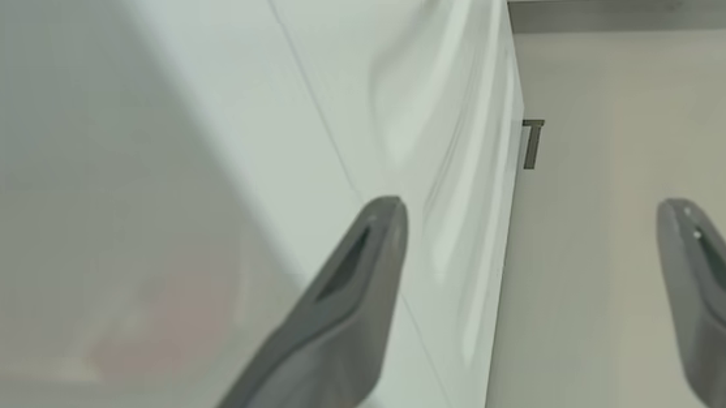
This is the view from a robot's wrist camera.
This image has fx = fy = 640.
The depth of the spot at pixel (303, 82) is 21.5 cm.
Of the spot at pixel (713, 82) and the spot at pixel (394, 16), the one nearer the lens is the spot at pixel (394, 16).
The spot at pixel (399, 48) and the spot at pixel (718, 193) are 38.8 cm apart.
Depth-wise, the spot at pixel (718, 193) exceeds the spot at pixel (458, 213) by 13.3 cm.
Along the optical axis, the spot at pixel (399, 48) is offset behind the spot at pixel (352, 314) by 21.5 cm.
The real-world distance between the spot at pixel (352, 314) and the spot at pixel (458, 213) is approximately 31.9 cm.
